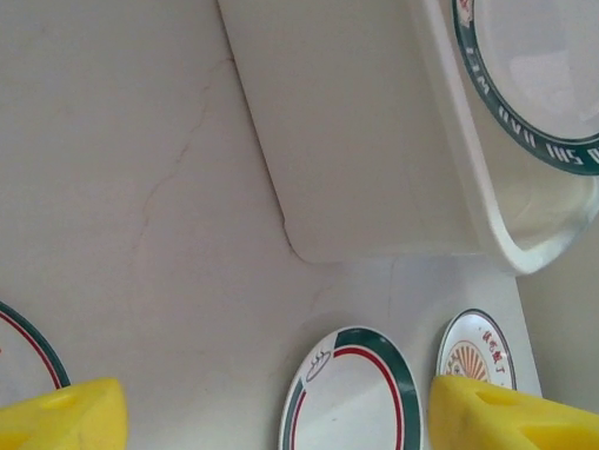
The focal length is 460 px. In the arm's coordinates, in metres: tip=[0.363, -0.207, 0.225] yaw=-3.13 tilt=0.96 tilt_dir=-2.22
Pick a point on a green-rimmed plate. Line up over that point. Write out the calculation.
Green-rimmed plate: at (351, 437)
Where the gripper would land: (28, 372)
Error right in the picture: about 0.264 m
Error up in the picture: about -0.063 m
Picture right, in the arm's axes = (cos(yaw), sin(yaw)) = (cos(-3.13), sin(-3.13)) = (-1.000, -0.012)
Picture up, in the arm's axes = (-sin(yaw), cos(yaw)) = (0.012, -1.000)
Move = error right * picture right + error up * picture up = 0.264 * (-1.000, -0.012) + (-0.063) * (0.012, -1.000) = (-0.265, 0.060) m
New position = tip + move = (0.363, -0.207) + (-0.265, 0.060) = (0.098, -0.147) m
Length of the move = sqrt((-0.265)^2 + 0.060^2) = 0.272 m
Lined up to begin with (within 0.02 m)? 0.272 >= 0.02, so no
